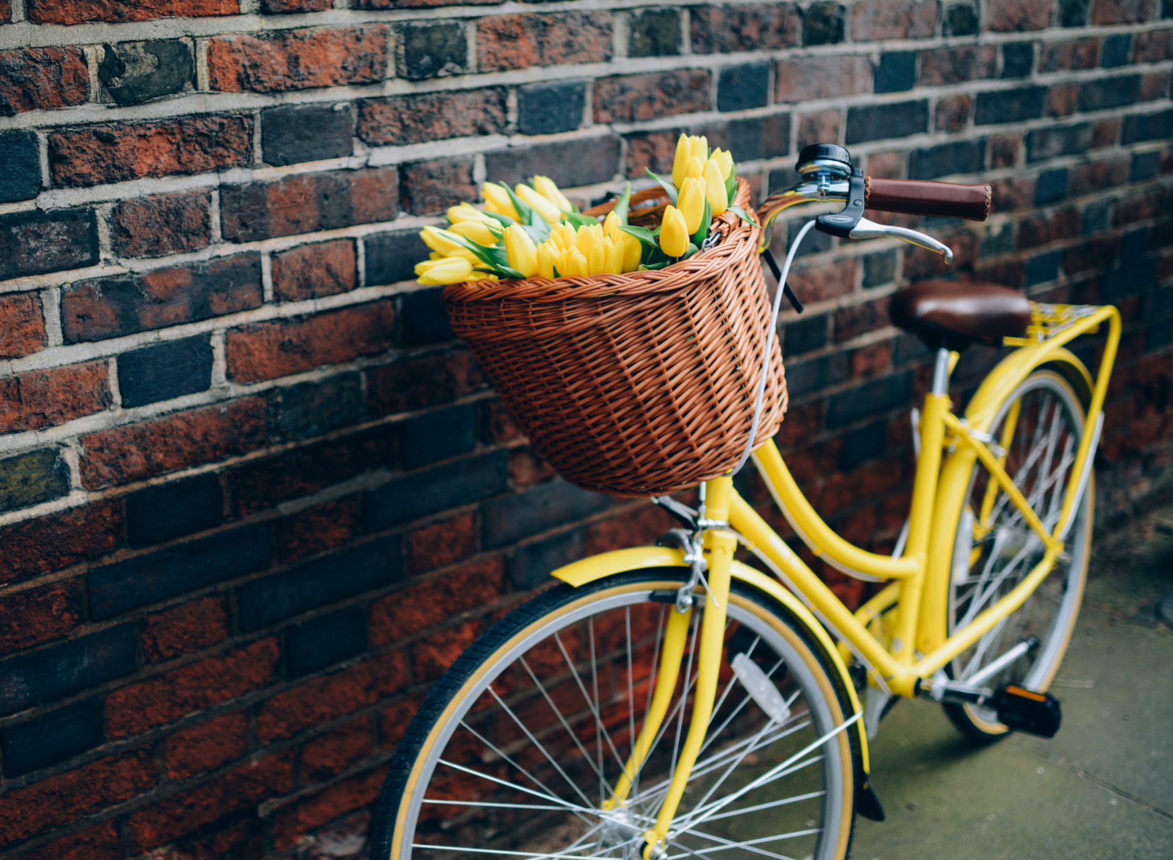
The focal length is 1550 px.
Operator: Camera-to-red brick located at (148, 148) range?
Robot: Around 157 cm.
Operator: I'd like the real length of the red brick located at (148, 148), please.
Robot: Around 21 cm.
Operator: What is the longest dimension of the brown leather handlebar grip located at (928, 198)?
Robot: Around 13 cm.
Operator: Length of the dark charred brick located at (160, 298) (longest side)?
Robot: Around 21 cm.
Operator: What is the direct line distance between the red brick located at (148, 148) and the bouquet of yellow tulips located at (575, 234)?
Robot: Around 45 cm.
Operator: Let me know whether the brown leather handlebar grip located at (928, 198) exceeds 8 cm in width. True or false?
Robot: False.
